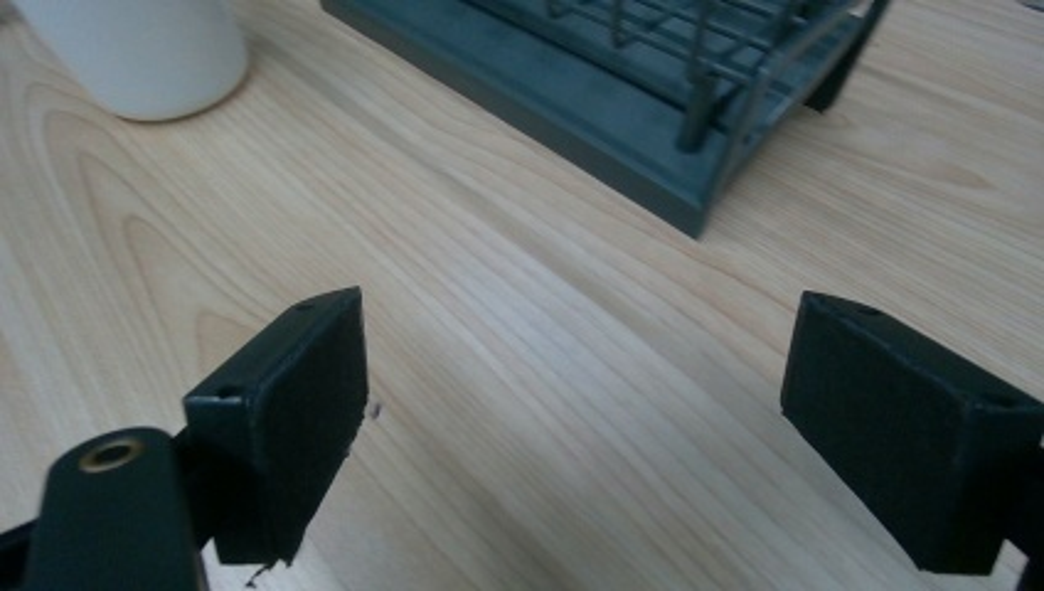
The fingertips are 1.6 in off the tabletop.
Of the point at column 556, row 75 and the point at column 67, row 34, the point at column 67, row 34 is higher.
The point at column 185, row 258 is 0.0 in above the tabletop.
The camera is 5.4 in above the tabletop.
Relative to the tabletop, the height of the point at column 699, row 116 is 1.2 in.
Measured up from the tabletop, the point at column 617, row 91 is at 0.8 in.
